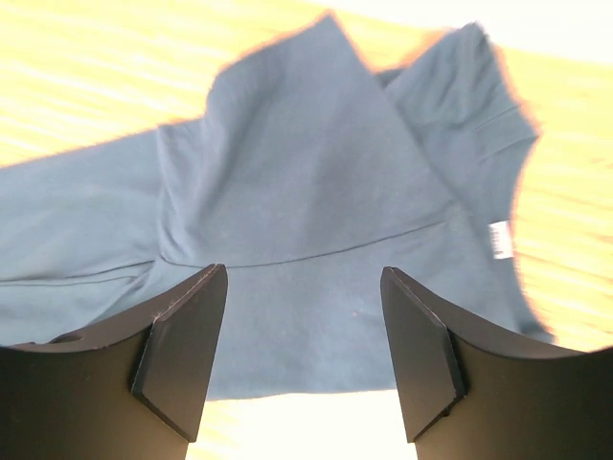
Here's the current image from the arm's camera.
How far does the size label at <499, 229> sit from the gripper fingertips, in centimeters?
Looks like 18.4 centimeters.

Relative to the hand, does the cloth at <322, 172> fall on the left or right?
Pretty sure it's right.

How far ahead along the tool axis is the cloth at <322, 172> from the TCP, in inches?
About 5.3 inches along the axis.

